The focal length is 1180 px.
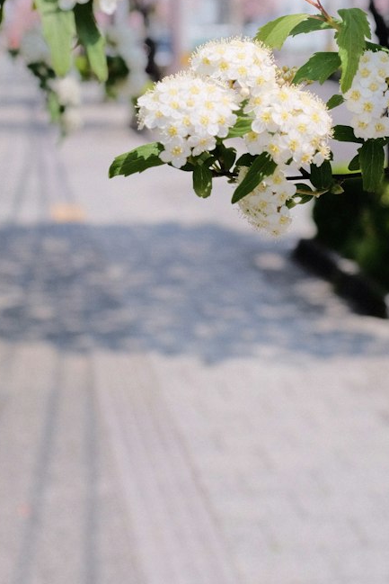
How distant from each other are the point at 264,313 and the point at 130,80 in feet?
12.6

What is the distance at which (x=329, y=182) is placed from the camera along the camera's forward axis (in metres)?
1.84

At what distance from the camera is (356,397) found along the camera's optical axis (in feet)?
25.8

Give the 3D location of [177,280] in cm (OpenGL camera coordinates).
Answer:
(-16, 12, -1153)

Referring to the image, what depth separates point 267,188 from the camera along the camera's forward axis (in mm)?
1837

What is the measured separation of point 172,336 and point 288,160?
7.76 m

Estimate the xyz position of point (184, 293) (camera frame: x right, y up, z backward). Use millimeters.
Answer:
(-89, -8, -10965)

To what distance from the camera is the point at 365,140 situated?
5.93 feet

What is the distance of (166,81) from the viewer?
1.75m

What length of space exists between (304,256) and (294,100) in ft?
34.4

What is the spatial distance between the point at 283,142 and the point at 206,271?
33.5 ft

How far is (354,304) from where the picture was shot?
10.4 m

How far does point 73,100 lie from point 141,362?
3109 mm

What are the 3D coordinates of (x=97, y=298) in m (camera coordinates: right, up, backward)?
(-0.88, -0.05, -10.82)

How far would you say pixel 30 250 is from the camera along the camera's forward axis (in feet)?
43.3

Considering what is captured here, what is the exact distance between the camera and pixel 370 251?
10.3 m

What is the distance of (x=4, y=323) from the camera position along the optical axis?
9937 millimetres
